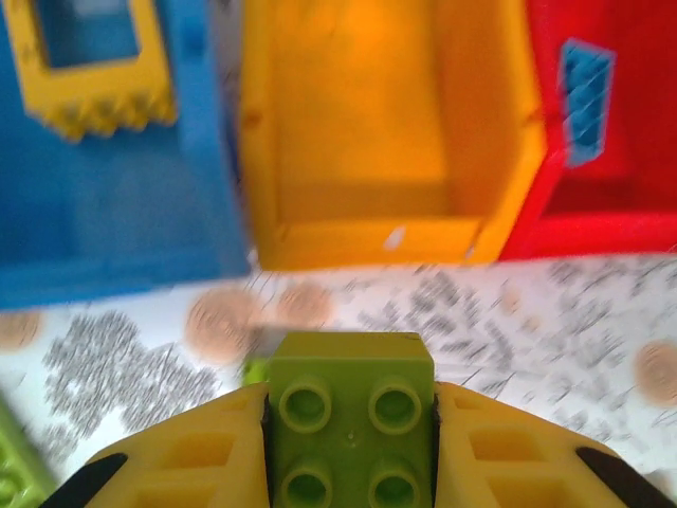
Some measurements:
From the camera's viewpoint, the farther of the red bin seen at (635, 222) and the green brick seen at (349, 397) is the red bin.
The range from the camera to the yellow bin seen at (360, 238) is 19.1 centimetres.
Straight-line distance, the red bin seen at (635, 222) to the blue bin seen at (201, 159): 20.8 centimetres.
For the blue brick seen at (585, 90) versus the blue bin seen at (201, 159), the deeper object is the blue brick.
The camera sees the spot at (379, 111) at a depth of 24.0 centimetres.
